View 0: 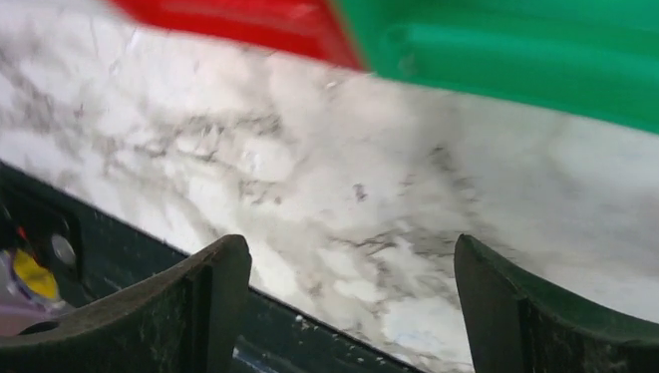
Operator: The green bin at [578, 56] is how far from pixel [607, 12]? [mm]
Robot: 42 mm.
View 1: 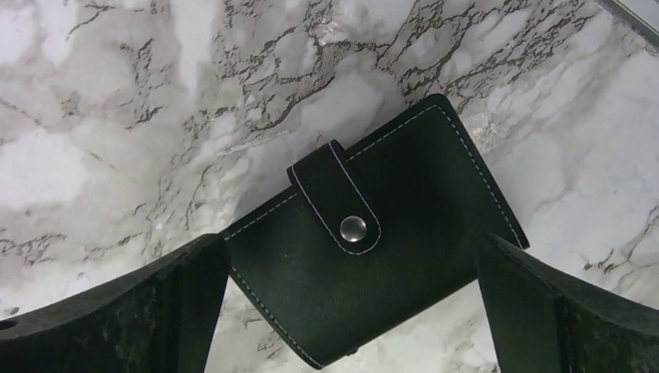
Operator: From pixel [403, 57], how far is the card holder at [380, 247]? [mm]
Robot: 73 mm.
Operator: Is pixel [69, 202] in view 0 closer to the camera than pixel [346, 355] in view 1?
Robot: No.
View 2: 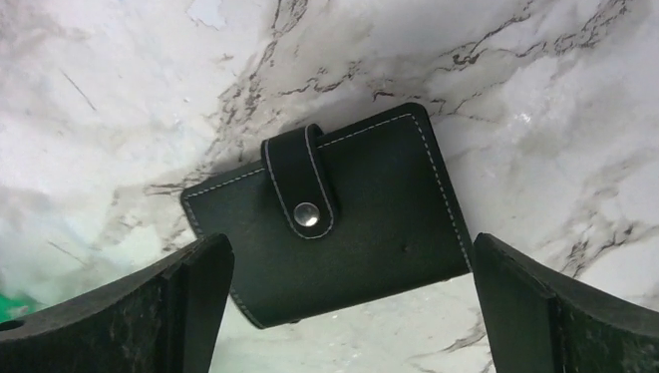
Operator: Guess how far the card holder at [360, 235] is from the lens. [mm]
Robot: 173 mm.
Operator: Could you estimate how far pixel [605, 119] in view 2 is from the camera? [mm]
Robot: 156 mm.
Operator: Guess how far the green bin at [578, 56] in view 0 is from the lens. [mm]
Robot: 108 mm.
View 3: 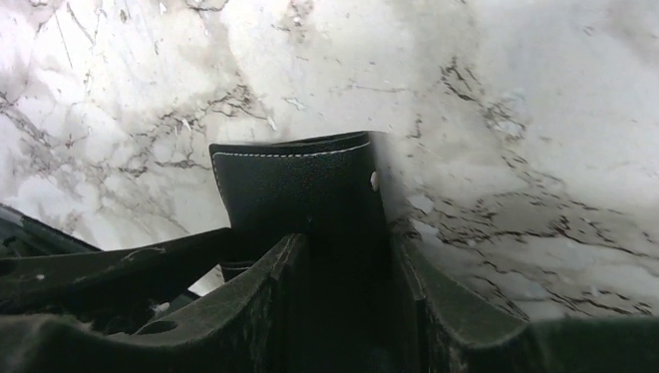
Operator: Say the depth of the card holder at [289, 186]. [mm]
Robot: 155 mm.
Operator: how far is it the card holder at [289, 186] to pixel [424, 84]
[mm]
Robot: 59 mm.
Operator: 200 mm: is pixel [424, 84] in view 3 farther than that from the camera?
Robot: No.
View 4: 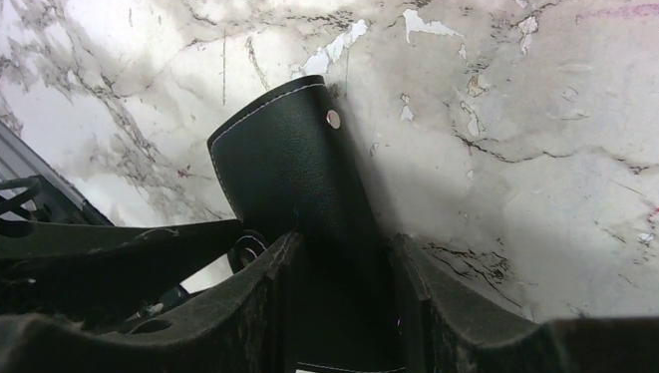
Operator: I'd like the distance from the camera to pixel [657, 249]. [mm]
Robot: 98 mm.
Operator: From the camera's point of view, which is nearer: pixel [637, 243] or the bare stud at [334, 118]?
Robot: Pixel [637, 243].
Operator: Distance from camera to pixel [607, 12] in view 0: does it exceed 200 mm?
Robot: No.
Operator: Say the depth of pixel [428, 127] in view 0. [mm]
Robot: 181 mm.
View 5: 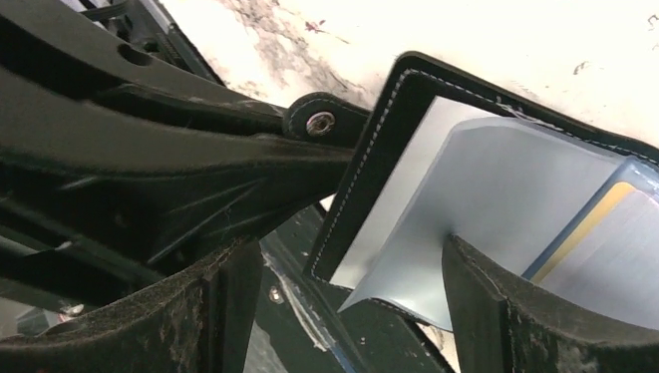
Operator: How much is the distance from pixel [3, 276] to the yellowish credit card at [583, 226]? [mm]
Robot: 160 mm.
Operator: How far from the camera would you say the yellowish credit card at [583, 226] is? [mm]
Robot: 126 mm.
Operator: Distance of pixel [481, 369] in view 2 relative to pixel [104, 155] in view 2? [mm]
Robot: 203 mm.
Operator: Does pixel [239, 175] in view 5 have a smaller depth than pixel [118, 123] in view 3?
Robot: Yes.
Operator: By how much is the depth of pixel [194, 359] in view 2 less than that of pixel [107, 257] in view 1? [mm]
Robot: 70 mm.
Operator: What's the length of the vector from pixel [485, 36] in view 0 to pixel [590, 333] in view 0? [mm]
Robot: 84 mm.
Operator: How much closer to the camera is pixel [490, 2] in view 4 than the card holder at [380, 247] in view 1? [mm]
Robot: 49 mm.
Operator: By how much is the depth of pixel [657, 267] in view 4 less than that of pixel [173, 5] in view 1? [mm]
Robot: 64 mm.
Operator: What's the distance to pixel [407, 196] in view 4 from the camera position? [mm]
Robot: 144 mm.
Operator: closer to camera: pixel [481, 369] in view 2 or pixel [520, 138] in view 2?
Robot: Pixel [520, 138] in view 2.
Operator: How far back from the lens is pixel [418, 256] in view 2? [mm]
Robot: 173 mm.
